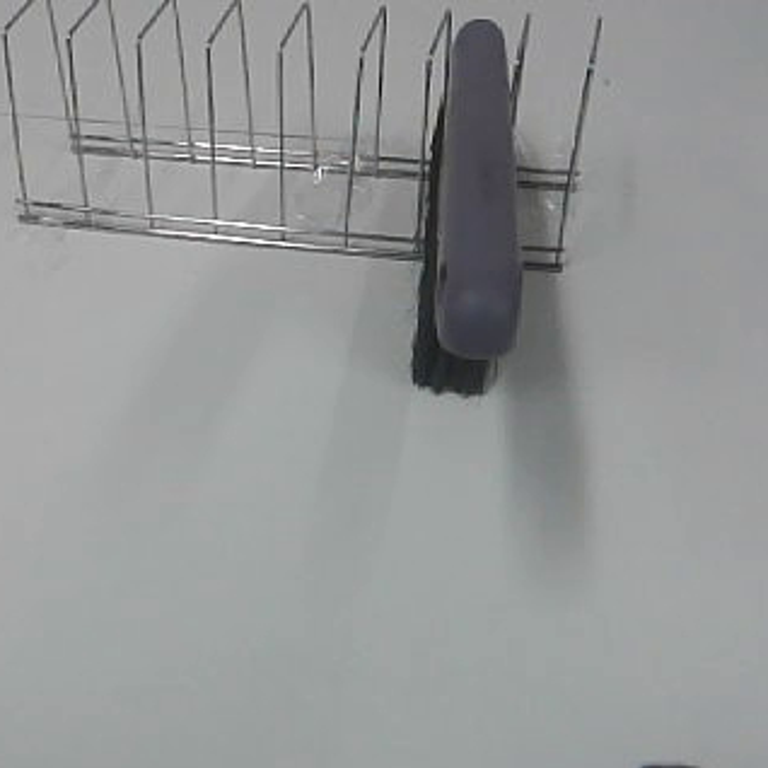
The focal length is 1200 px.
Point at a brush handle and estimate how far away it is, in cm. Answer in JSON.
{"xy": [476, 247], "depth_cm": 40.3}
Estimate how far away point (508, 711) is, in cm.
43.9
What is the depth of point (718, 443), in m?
0.535
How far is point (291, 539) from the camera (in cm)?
50.0
